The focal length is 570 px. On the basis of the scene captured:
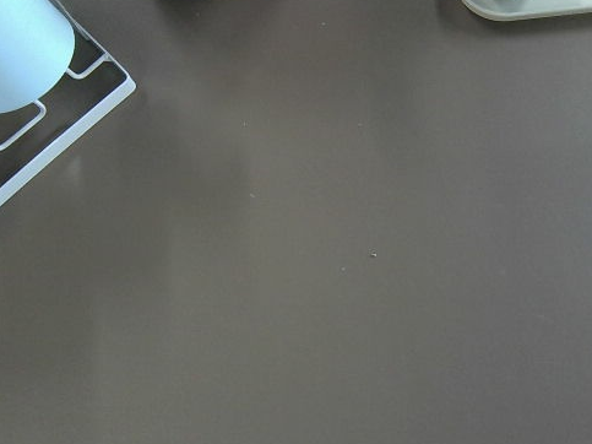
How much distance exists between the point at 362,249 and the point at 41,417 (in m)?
0.226

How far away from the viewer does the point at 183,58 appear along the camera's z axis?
16.33 inches

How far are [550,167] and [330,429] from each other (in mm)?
226

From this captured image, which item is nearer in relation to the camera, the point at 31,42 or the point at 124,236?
the point at 31,42

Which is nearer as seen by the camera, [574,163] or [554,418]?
[554,418]

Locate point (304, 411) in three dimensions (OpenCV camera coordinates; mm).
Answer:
(5, 117, 352)

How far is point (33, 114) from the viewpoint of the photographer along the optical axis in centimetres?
40.4

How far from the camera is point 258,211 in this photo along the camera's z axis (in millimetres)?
384

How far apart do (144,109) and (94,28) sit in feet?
0.249

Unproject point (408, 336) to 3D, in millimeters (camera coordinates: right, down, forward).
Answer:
(72, 73, 358)

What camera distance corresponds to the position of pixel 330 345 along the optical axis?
0.360m

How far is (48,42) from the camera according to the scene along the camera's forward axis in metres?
0.312

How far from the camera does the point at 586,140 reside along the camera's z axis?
0.381 m

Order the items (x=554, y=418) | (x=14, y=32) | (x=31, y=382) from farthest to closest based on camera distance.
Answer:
(x=31, y=382) → (x=554, y=418) → (x=14, y=32)

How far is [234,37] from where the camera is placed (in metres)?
0.416

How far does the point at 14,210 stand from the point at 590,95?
0.404m

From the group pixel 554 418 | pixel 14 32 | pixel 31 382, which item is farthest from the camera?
pixel 31 382

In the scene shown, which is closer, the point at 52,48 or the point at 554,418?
the point at 52,48

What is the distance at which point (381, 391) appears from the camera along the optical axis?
1.153 ft

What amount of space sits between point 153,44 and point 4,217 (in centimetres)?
15.8

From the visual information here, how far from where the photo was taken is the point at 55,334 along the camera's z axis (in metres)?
0.373

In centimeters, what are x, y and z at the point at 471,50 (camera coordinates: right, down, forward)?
(12.6, -12.3, 40.2)

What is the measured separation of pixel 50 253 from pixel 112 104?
109 millimetres
